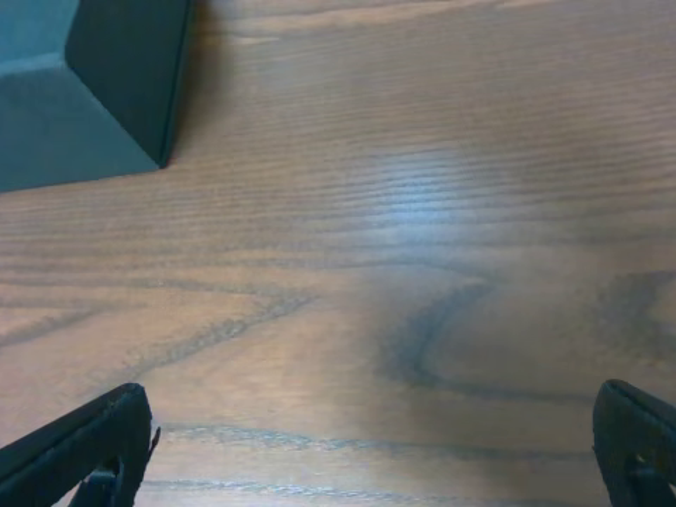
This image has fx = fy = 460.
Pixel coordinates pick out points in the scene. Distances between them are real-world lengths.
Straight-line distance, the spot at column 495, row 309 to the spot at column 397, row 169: 8.8cm.
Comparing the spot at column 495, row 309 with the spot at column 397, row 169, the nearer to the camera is the spot at column 495, row 309.
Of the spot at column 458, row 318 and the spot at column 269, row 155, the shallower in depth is the spot at column 458, row 318.
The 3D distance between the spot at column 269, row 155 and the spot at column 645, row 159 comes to 19.3cm.
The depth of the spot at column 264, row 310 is 21.8cm.
